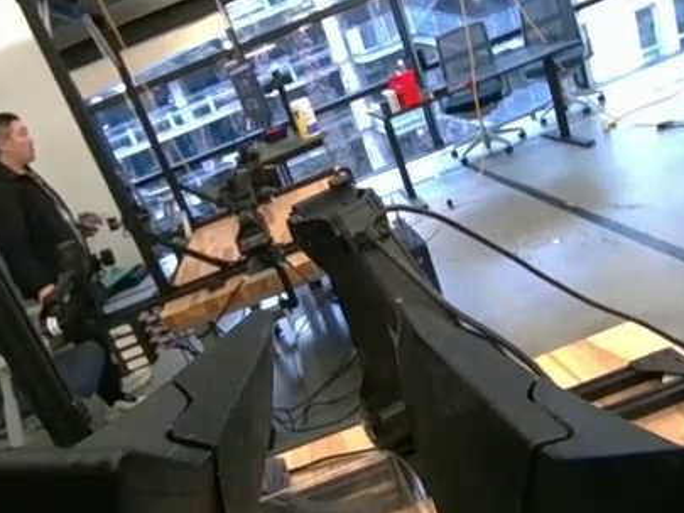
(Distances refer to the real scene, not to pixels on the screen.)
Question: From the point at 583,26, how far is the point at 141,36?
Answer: approx. 389 cm

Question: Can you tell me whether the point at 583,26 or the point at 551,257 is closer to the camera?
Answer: the point at 551,257

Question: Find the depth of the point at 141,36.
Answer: approx. 477 cm

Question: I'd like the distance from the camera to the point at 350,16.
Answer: approx. 478 cm

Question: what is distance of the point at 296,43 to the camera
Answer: approx. 481 cm

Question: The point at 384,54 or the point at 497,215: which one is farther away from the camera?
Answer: the point at 384,54

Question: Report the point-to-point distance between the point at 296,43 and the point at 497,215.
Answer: approx. 238 cm

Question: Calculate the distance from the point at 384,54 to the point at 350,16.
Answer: approx. 45 cm

